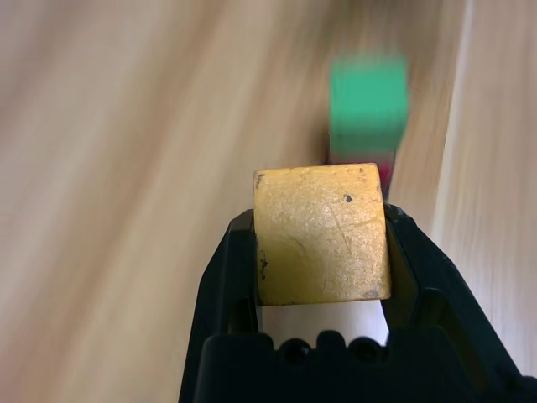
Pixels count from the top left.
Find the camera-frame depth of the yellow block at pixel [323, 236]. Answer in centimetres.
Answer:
10.1
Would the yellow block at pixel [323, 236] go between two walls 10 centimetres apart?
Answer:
Yep.
